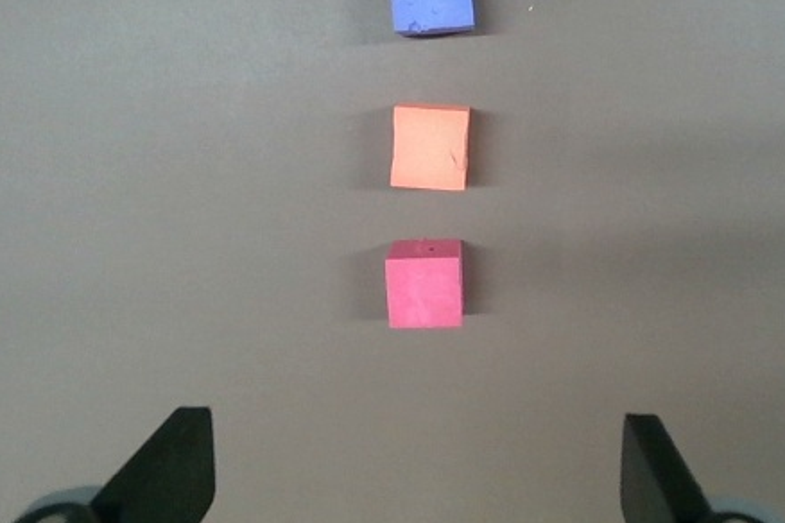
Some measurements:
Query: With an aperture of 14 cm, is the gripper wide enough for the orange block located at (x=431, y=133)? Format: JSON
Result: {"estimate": true}
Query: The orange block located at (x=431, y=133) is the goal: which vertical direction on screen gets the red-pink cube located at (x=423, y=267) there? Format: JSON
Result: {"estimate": "up"}
